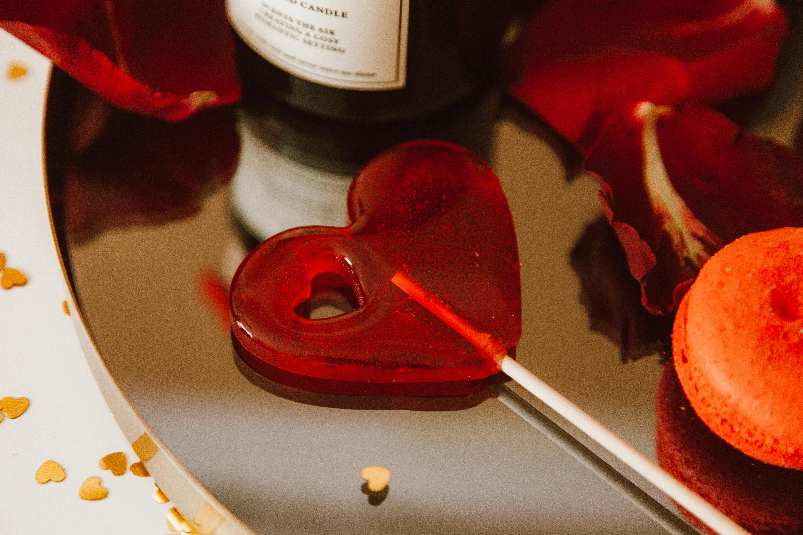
How wide does the hand have to open to take the heart shaped lollipop at pixel 360,265? Tell me briefly.

The heart shaped lollipop at pixel 360,265: about 5.3 cm.

